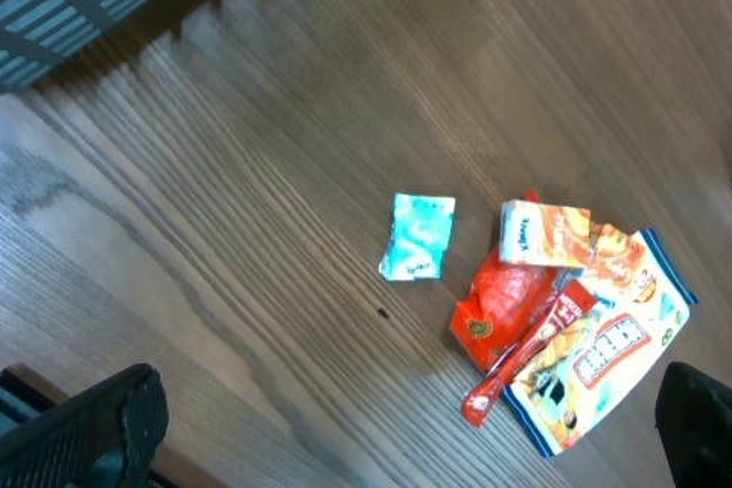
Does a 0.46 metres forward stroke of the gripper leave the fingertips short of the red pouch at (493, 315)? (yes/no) No.
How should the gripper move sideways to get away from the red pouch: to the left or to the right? Left.
